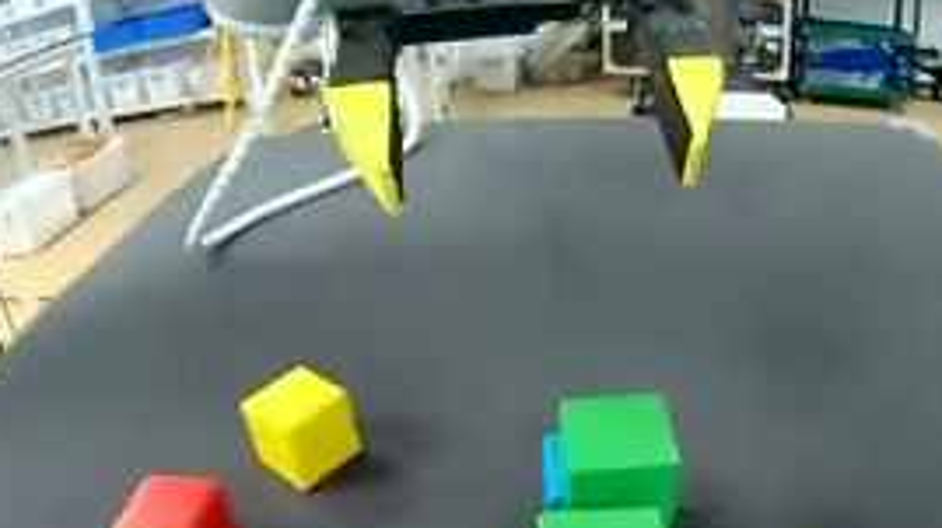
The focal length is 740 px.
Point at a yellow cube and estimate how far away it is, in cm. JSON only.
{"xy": [299, 417], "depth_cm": 25.5}
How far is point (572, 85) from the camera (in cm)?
387.9
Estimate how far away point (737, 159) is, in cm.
55.8
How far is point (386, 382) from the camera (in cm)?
32.4
